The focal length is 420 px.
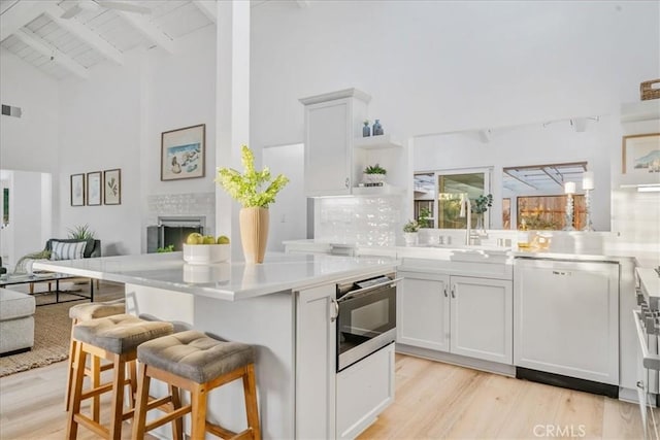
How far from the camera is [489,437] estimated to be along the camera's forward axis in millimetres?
2268

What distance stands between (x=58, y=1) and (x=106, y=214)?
10.9ft

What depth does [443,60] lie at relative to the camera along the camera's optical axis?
395cm

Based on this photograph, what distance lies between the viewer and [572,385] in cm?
288

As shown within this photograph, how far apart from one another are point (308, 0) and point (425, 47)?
1.72 m

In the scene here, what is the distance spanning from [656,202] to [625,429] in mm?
1461

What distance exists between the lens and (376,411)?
89.4 inches

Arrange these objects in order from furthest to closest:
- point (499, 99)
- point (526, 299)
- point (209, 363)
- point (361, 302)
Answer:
point (499, 99)
point (526, 299)
point (361, 302)
point (209, 363)

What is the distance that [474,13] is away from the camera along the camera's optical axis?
379cm

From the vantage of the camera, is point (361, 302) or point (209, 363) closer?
point (209, 363)

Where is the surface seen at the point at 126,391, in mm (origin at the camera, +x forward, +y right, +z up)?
(2436, -1184, -995)

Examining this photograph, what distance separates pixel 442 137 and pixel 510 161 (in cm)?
112

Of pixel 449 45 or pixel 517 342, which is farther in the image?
pixel 449 45

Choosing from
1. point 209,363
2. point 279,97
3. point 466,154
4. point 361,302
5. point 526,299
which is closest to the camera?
point 209,363

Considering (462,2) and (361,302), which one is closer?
(361,302)

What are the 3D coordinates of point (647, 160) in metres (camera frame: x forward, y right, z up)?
(3.01, 2.28, 0.43)

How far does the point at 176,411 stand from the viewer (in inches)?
68.1

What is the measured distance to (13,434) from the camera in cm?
223

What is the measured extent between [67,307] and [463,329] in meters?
4.67

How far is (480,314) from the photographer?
10.5ft

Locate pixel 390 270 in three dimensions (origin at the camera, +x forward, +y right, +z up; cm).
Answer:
(240, 35, -29)

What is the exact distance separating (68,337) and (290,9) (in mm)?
4332

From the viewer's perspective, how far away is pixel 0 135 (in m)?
7.21
